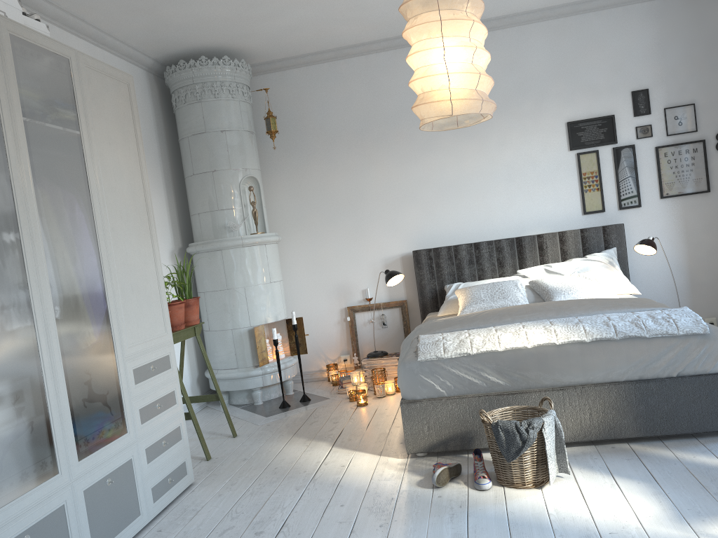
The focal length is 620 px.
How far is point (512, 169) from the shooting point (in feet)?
16.9

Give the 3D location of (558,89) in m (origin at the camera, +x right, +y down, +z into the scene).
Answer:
(1.62, -1.55, 5.05)

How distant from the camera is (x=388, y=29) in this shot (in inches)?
195

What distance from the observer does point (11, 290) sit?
9.91 feet

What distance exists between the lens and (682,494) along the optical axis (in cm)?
246

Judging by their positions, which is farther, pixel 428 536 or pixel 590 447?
pixel 590 447

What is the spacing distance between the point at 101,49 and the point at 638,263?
438cm

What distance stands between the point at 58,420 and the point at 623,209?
4.36m

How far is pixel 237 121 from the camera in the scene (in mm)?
4919

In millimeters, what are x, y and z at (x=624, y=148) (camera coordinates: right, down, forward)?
(2129, -1062, 4988)

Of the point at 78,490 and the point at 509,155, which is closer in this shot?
the point at 78,490

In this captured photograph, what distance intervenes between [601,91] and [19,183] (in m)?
4.34

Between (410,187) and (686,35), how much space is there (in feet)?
7.99

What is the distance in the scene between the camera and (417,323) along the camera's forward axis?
5397mm

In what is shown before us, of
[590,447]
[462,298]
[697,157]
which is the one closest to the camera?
[590,447]

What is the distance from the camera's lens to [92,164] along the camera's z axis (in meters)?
2.77

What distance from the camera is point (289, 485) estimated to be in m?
3.12

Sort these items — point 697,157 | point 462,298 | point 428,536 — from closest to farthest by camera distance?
1. point 428,536
2. point 462,298
3. point 697,157

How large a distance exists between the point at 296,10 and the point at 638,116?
9.19 ft

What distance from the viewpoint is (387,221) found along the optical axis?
5.37 metres

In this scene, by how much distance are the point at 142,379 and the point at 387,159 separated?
10.1 feet

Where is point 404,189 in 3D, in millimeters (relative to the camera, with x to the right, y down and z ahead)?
(387, -779, 5324)

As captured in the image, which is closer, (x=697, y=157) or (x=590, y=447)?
(x=590, y=447)
